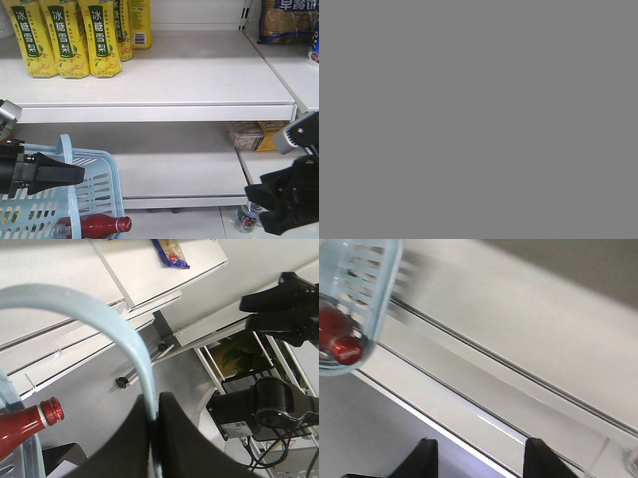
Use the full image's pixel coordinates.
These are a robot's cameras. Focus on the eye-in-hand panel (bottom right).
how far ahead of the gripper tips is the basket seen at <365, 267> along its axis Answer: 33.5 centimeters
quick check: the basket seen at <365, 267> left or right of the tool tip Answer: left
